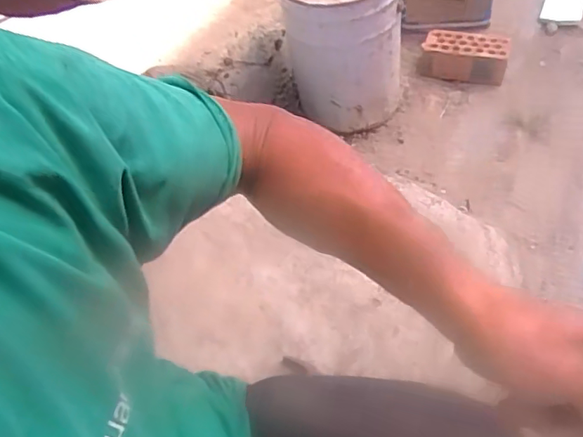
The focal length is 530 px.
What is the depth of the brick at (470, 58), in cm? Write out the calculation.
Edge pixels: (421, 51), (508, 61)
Real size ≈ 25.6 cm
Size in pixels = √((508 − 421)² + (61 − 51)²) = 88 px
Distance = focal length × real size ÷ size in pixels = 530 × 25.6 ÷ 88 = 154.2 cm
